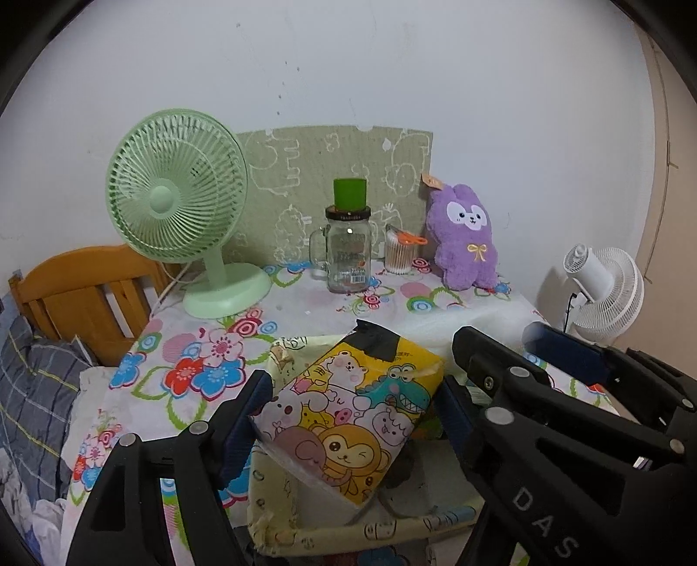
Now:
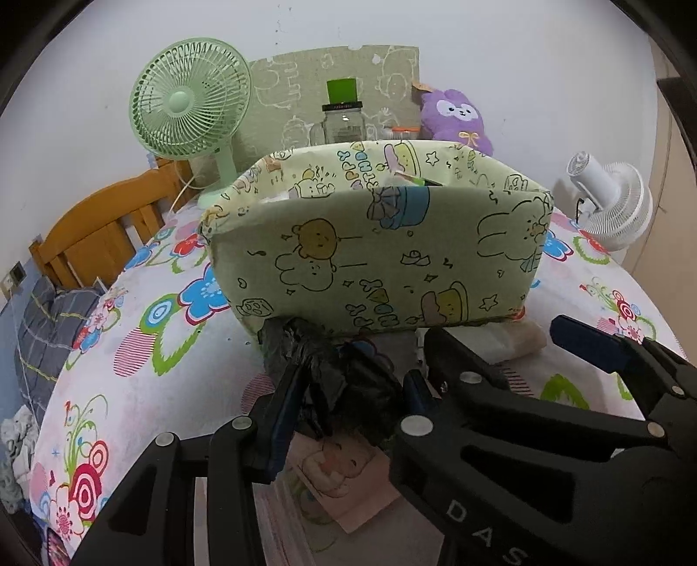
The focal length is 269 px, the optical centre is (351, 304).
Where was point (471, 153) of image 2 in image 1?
hidden
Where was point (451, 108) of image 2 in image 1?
[462, 213]
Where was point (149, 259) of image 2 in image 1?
[138, 381]
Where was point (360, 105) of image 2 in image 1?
[368, 214]
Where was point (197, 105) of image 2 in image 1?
[183, 206]
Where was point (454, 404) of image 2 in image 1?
on the gripper
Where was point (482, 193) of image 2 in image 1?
hidden
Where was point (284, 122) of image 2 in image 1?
[279, 211]
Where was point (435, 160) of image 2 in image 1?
hidden
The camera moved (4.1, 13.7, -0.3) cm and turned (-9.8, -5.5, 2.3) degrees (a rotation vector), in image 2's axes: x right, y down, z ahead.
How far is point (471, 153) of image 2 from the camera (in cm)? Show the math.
In image 1: hidden, so can't triangulate
Depth ≈ 19.1 cm
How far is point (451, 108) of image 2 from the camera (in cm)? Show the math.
In image 1: (462, 213)
Lens distortion: too large to triangulate
Depth ≈ 40.2 cm
